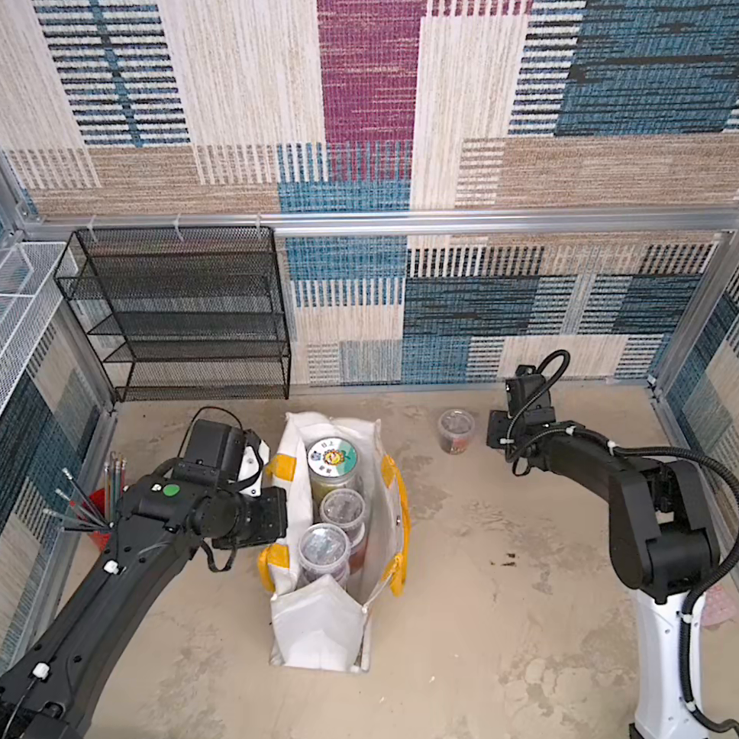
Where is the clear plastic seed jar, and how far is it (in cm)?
(456, 426), 111.1 cm
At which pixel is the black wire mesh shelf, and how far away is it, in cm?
(169, 313), 112.2 cm
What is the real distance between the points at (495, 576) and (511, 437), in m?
0.249
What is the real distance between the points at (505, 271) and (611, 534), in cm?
59.8
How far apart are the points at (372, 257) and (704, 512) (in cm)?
68.4
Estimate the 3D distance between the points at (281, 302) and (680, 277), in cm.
74.2
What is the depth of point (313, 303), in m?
1.113
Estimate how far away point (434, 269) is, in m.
1.059
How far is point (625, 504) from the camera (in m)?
0.607
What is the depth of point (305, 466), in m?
0.880
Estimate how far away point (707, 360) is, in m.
1.111
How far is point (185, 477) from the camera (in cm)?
61.3
